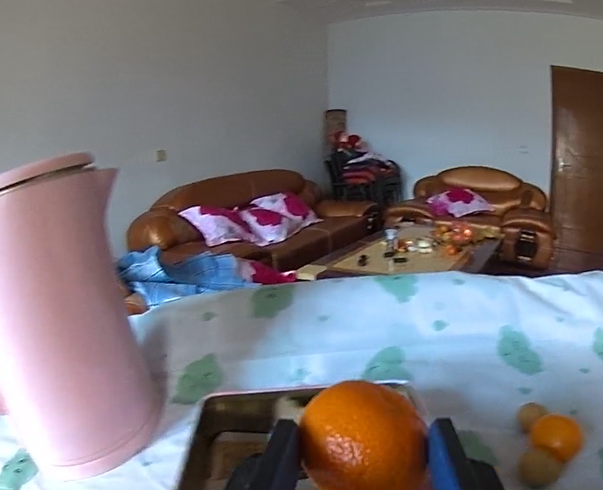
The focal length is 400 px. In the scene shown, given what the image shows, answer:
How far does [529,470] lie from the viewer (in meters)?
0.181

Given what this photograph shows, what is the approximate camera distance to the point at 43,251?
222 mm

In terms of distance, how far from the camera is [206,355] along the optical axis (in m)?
0.367

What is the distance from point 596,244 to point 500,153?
4.821 feet

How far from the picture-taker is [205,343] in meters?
0.375

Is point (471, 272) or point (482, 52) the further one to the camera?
point (482, 52)

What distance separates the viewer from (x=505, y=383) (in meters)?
0.302

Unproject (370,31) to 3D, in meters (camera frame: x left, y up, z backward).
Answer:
(-0.707, 2.670, -4.273)

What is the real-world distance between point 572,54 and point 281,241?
145.52 inches

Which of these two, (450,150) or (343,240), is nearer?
(343,240)

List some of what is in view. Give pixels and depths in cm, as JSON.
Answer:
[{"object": "orange", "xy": [364, 444], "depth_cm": 10.0}, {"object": "metal tray", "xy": [196, 438], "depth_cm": 21.9}]

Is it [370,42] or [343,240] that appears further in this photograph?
[370,42]

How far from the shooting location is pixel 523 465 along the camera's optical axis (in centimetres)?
18.7

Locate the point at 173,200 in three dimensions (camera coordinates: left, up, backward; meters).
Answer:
(0.918, 0.346, -2.707)

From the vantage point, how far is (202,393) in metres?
0.336

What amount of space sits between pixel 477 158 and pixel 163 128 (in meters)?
3.147

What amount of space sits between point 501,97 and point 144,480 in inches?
177.23

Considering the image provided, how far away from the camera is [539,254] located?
2.830 m
